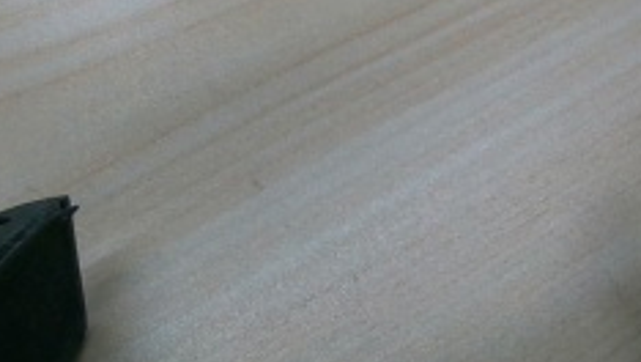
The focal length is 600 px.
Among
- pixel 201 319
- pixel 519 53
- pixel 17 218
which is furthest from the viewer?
pixel 519 53

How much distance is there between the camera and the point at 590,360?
0.316 ft

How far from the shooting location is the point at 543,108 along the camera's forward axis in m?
0.12

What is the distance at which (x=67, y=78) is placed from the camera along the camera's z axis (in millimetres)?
121

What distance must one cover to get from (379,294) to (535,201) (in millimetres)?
34

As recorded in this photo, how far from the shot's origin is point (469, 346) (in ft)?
0.32

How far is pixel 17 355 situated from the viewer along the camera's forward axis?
0.234 ft

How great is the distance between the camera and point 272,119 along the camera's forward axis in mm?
116

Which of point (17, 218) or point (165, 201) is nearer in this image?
point (17, 218)

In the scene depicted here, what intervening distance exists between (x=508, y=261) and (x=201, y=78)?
0.07 meters

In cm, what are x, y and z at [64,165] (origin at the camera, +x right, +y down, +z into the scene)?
(-4.8, -0.3, 11.2)

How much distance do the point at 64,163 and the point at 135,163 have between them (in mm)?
14

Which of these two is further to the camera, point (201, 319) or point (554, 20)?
point (554, 20)

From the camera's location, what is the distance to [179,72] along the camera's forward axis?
0.399 feet

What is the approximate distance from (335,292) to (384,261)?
0.40 inches

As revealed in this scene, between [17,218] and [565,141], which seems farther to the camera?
[565,141]

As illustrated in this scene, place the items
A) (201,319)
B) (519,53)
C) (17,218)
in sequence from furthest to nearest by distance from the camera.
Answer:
(519,53)
(201,319)
(17,218)

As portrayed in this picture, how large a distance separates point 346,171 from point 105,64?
0.06 m

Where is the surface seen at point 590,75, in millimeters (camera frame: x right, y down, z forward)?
(55, -22, 122)

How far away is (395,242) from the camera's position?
0.345ft

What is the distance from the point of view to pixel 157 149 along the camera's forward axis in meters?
0.11

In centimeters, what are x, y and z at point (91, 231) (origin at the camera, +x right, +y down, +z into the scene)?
(-4.1, 0.9, 10.6)
